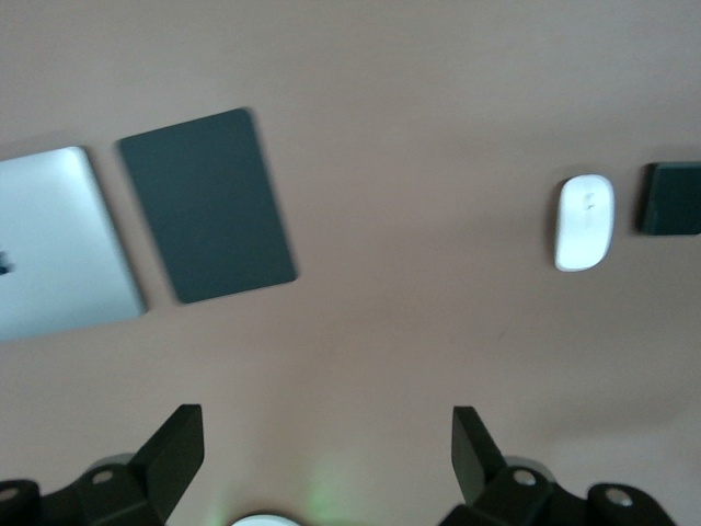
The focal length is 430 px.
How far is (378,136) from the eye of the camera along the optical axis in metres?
0.47

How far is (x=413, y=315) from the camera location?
545 mm

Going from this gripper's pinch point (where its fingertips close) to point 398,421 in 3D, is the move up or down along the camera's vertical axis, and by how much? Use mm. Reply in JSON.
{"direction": "down", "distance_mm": 155}

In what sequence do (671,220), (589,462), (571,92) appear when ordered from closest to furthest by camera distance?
(571,92) < (671,220) < (589,462)

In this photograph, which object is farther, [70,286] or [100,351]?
[100,351]

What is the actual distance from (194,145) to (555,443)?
0.63 m

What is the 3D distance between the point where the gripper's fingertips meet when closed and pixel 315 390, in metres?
0.43

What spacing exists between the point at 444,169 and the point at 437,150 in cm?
2.2

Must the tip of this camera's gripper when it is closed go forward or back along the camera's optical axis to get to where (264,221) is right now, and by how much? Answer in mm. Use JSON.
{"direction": "forward", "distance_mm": 337}

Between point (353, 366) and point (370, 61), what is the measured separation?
371 millimetres

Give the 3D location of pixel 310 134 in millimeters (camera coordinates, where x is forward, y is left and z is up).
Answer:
(471, 48, 148)

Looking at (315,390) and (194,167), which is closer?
(194,167)

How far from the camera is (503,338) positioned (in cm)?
55.7

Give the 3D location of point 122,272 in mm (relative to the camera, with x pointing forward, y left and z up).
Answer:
(515, 283, -6)

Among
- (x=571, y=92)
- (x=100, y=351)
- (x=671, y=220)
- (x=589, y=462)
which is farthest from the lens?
(x=589, y=462)

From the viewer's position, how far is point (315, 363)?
1.858ft

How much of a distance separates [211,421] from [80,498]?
537 millimetres

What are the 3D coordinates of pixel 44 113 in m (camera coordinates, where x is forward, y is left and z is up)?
(0.461, 0.340, 0.169)

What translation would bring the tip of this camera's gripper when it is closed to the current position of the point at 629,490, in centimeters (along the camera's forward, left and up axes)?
(-6.2, -7.7, 0.8)

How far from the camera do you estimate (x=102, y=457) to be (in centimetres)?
61.7

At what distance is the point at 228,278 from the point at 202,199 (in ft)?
0.33

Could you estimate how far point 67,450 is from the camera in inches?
24.10

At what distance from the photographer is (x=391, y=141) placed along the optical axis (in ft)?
1.56

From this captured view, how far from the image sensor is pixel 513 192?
49.4 cm

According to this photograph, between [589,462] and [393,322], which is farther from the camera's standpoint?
[589,462]

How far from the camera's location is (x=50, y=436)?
603mm

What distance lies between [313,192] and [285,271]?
10.4 centimetres
